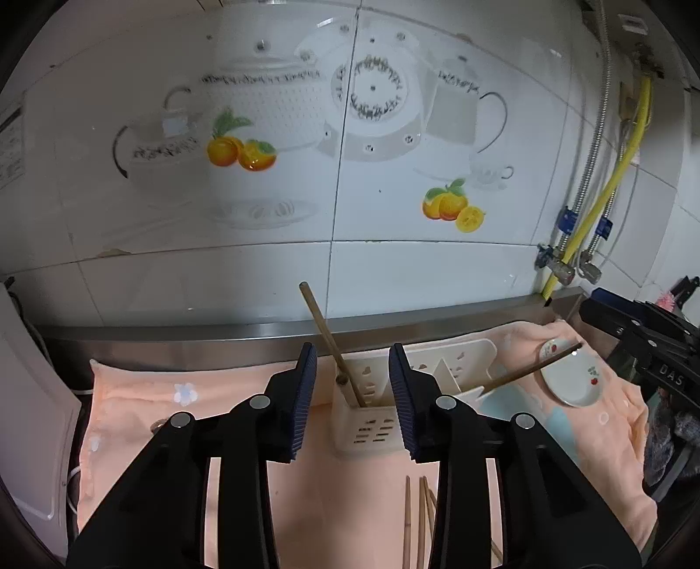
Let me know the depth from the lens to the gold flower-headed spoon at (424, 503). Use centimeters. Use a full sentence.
I can't spot any gold flower-headed spoon.
